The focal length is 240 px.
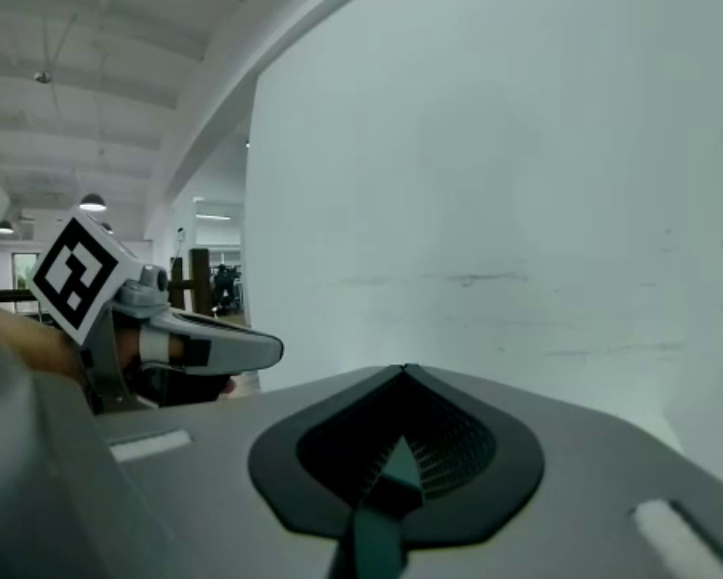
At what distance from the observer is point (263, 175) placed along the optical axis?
35.93 inches

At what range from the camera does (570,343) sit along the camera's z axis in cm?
33.0

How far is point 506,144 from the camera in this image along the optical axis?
1.145 feet

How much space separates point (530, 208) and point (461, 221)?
5.29 inches

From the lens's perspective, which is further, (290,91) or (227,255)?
(227,255)

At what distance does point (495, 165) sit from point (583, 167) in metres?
0.163

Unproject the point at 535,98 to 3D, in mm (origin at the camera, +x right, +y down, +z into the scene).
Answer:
(316, -356, 291)

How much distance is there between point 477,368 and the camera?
17.79 inches

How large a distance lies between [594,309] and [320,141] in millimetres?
821

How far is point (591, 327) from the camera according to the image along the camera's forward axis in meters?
0.304

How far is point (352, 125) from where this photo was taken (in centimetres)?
58.5

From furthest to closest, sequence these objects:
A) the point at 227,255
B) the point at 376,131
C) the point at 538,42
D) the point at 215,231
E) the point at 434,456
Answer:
1. the point at 227,255
2. the point at 215,231
3. the point at 376,131
4. the point at 538,42
5. the point at 434,456

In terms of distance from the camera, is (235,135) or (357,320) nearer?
(357,320)

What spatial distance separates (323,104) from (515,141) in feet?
2.030

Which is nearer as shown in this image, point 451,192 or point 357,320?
point 451,192

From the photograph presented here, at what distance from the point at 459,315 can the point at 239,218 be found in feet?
16.655

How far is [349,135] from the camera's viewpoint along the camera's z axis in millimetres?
594

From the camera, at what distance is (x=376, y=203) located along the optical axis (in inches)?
22.06

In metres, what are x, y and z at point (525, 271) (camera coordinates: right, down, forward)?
(0.290, -0.026, 0.368)

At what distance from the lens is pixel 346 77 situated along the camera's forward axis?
584 mm

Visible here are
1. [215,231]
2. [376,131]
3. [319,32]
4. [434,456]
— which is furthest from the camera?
[215,231]

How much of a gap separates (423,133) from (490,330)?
448mm

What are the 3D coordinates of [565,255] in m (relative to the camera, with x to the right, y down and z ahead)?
(0.343, -0.049, 0.318)
